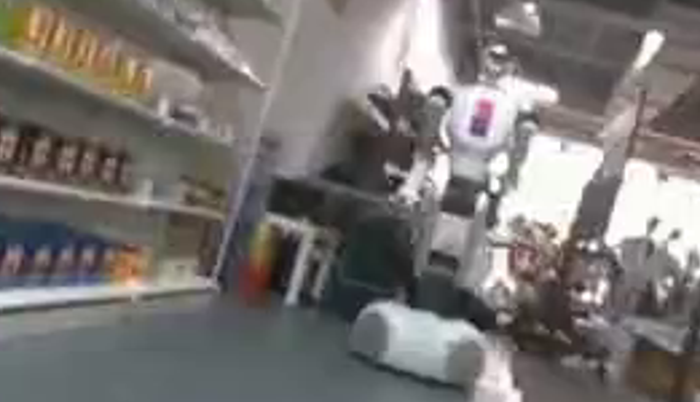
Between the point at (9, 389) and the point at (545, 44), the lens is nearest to the point at (9, 389).
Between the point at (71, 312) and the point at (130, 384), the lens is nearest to the point at (130, 384).
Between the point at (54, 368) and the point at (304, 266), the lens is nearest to the point at (54, 368).
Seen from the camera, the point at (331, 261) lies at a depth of 5.94 m.
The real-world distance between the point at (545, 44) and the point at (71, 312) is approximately 5.36 m.
